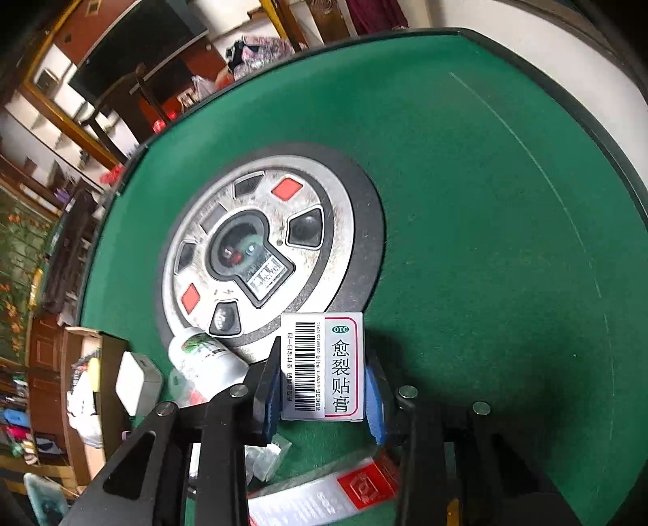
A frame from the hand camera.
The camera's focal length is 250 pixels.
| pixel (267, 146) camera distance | 9.3 in. |
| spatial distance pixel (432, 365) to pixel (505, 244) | 3.5 in. |
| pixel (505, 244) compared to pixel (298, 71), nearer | Pixel (505, 244). |
